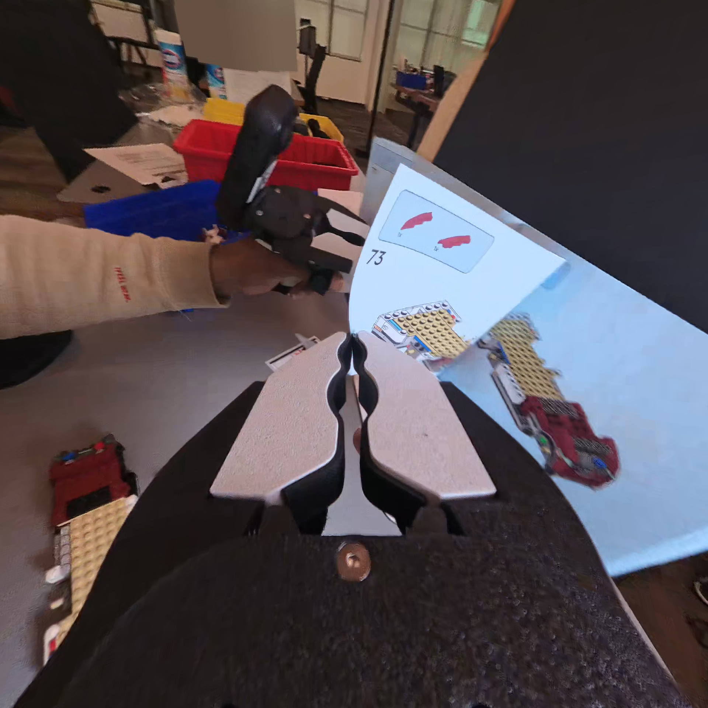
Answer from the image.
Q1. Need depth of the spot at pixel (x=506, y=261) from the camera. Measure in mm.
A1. Depth: 168 mm.

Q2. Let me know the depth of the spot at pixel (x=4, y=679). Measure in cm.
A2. Its depth is about 21.2 cm.

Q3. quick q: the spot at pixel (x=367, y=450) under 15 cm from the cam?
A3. yes

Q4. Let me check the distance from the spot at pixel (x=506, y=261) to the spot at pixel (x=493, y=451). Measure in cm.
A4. roughly 13.2 cm

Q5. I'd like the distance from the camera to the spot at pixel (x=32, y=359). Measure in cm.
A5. The spot at pixel (x=32, y=359) sits about 36.8 cm away.

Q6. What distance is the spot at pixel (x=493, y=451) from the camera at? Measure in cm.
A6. The camera is 7.3 cm from the spot at pixel (x=493, y=451).

